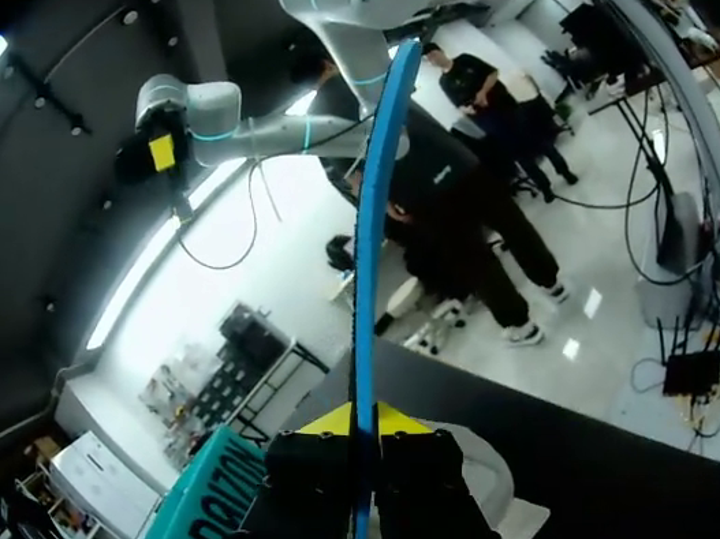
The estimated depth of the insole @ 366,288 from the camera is 3.5 inches.
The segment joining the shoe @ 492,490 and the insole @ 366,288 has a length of 5.3 inches.
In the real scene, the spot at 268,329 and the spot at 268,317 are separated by 14.9 inches, point to point.
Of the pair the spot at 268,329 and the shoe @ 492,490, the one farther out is the spot at 268,329.
